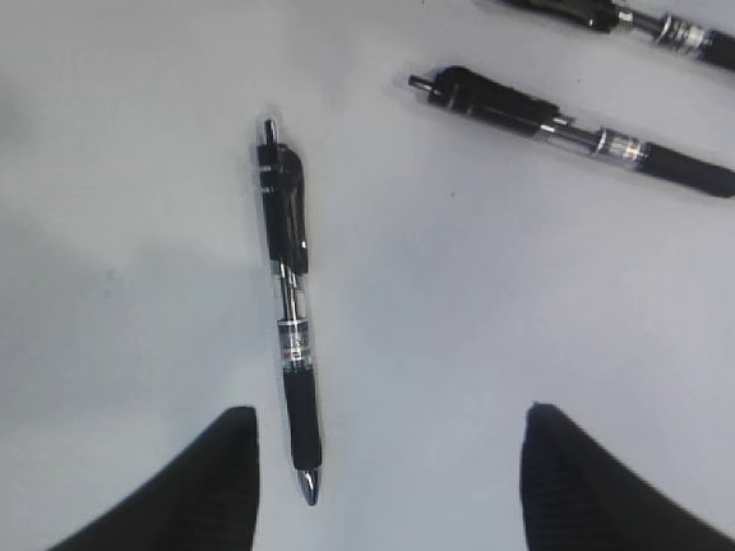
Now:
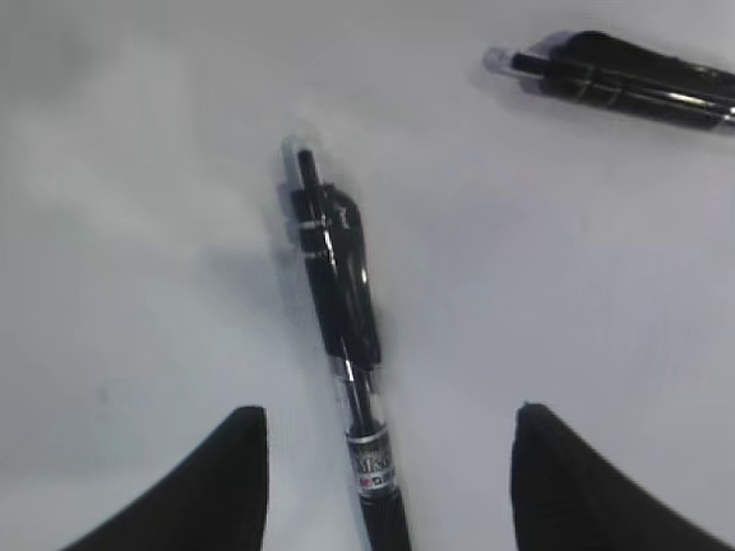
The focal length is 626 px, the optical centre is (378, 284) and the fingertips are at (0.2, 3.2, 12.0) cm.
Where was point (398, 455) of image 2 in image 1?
[314, 337]
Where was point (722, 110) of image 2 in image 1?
[540, 122]
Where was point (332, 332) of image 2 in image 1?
[275, 244]
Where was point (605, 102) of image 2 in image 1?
[466, 111]
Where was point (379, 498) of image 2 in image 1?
[296, 368]
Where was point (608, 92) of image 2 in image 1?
[466, 104]
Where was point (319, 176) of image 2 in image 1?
[277, 138]
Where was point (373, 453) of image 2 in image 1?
[295, 333]
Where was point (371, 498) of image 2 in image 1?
[291, 368]
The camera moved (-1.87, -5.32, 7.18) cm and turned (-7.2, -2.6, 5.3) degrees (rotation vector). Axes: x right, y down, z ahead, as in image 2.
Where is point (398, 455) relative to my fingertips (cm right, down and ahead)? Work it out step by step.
Same point in image 1: (314, 337)
Lens distortion: small
Without the rotation = (314, 337) rotated by (7.2, 2.6, -5.3) degrees = (344, 263)
Shift in y = 263 - 455 = -192 px
Pixels from centre = 263 - 284 = -21 px
Depth = (focal length · move down - pixels from centre · move ahead) / shift = (626 · (-5.32) - (-21) · 7.18) / (-192) = (-3330.32 - (-150.78)) / (-192) = -3179.54 / (-192) = 16.6 cm
Right of the camera = (x - centre x) · depth / focal length = (398 - 378) · 16.6 / 626 = 0.5 cm
Down from the camera = (y - centre y) · depth / focal length = (455 - 284) · 16.6 / 626 = 4.5 cm
Offset = (right, down, depth) - fingertips = (0.5, 4.5, 16.6) - (0.2, 3.2, 12.0) = (0.3, 1.3, 4.6) cm
Would the fingertips close on that exact spot? no
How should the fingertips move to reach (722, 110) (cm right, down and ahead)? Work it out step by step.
Same point in image 1: (540, 122)
Lens distortion: small
Without the rotation = (540, 122) rotated by (7.2, 2.6, -5.3) degrees = (558, 15)
Shift in x = 558 - 722 = -164 px
Pixels from centre = 558 - 378 = 180 px
Depth = (focal length · move right - pixels from centre · move ahead) / shift = (626 · (-1.87) - 180 · 7.18) / (-164) = (-1170.62 - 1292.4) / (-164) = -2463.02 / (-164) = 15.0 cm
Right of the camera ≈ 8.1 cm
Down from the camera ≈ -4.1 cm
Offset = (right, down, depth) - fingertips = (8.1, -4.1, 15.0) - (0.2, 3.2, 12.0) = (7.9, -7.3, 3.0) cm
Would the fingertips close on that exact spot? no
